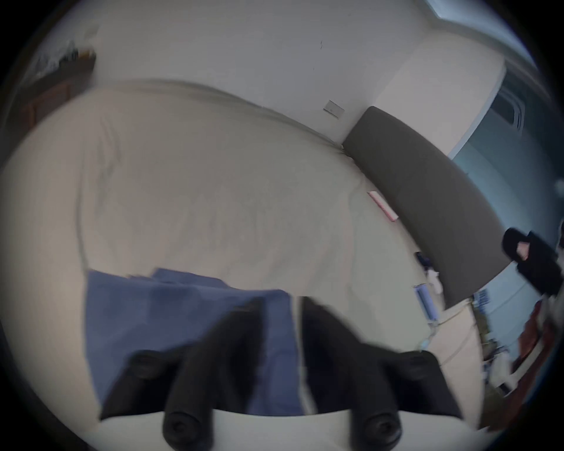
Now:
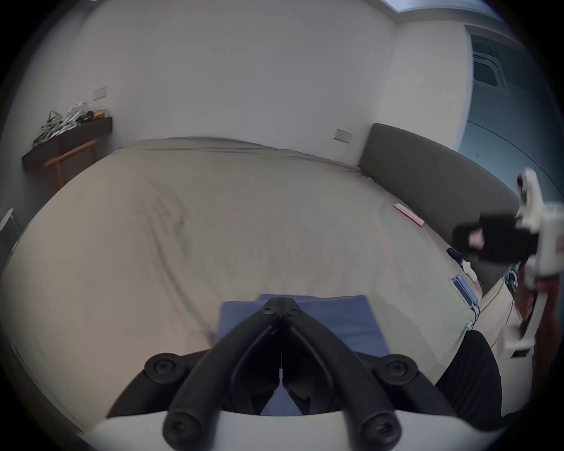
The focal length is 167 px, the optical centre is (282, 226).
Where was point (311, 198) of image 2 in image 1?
[272, 161]
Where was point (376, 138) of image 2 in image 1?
[368, 122]
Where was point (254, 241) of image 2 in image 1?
[177, 199]
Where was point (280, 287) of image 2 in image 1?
[187, 263]
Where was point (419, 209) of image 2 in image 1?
[395, 205]
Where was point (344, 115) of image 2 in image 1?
[341, 89]
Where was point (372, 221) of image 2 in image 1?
[338, 202]
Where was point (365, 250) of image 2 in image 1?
[318, 234]
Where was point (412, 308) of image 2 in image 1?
[359, 317]
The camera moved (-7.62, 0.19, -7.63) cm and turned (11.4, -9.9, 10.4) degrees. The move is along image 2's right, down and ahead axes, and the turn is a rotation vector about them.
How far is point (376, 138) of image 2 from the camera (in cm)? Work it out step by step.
In image 1: (368, 122)
Lens distortion: too large to triangulate
Depth ≈ 119.7 cm
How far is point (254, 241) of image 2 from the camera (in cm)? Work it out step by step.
In image 1: (177, 199)
Lens distortion: too large to triangulate
Depth ≈ 35.4 cm
